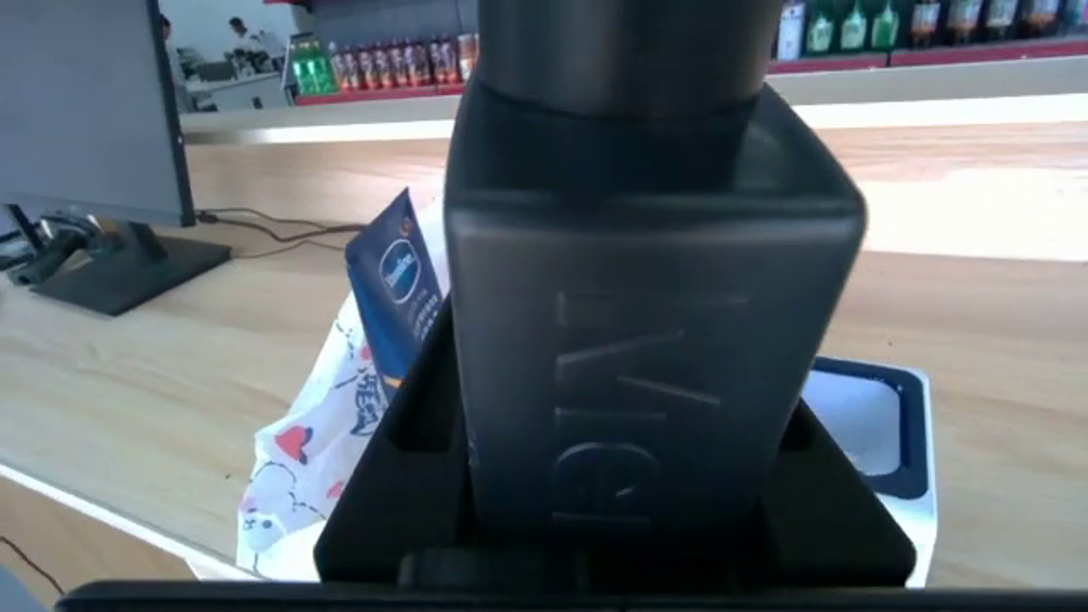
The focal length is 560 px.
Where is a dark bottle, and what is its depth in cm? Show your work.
Position in the image: (655, 206)
Edges: (451, 273), (847, 273)
Apparent size = 847 - 451 = 396 px
Physical size ≈ 3.6 cm
Distance from the camera = focal length × physical size / apparent size = 560 × 3.6 / 396 = 5.1 cm
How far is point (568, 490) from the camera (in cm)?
6.9
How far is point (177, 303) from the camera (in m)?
0.648
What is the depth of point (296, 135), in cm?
67.7
